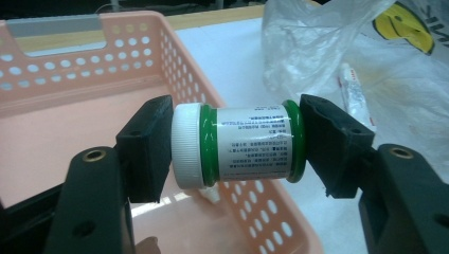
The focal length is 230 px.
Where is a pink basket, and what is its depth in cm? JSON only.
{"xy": [73, 94], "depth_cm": 27.1}
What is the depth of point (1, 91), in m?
0.240
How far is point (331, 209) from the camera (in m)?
0.220
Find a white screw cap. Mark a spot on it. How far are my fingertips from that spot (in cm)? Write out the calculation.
Where the fingertips would meet: at (234, 117), depth ≈ 10.8 cm
White screw cap: at (185, 153), depth ≈ 8.7 cm
Ahead = object depth - fingertip depth = 8.7 - 10.8 = -2.1 cm
Right of the fingertips ≈ -1.9 cm
Down from the fingertips ≈ 1.5 cm
Straight-line distance = √(ahead² + right² + down²) = √((-2.1)² + (-1.9)² + 1.5²) = 3.2 cm
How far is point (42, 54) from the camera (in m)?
0.242
